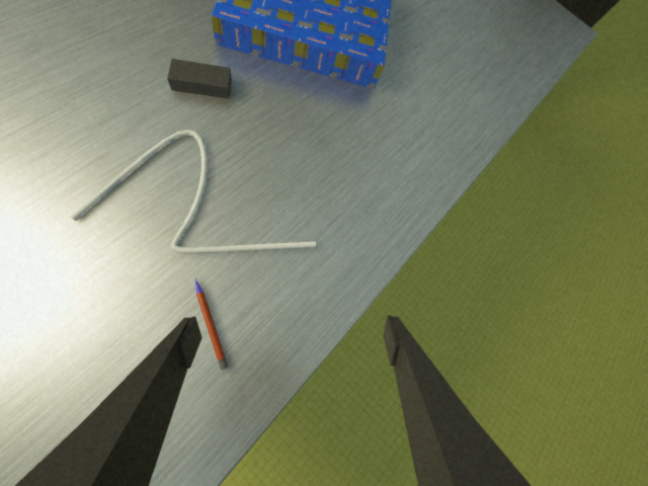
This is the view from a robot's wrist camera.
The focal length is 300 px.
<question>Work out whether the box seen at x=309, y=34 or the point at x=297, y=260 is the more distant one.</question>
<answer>I think the box seen at x=309, y=34.</answer>
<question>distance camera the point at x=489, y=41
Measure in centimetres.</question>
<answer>Estimated at 54.9 centimetres.</answer>
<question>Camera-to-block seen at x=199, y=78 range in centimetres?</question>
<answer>The camera is 38.2 centimetres from the block seen at x=199, y=78.</answer>
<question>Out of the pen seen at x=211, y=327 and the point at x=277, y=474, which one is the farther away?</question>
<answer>It would be the point at x=277, y=474.</answer>
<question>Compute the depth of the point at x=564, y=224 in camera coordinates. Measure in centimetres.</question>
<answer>Somewhere near 142.4 centimetres.</answer>
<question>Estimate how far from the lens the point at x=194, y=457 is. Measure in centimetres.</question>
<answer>27.3 centimetres from the camera.</answer>
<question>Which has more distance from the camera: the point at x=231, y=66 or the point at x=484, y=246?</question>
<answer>Looks like the point at x=484, y=246.</answer>
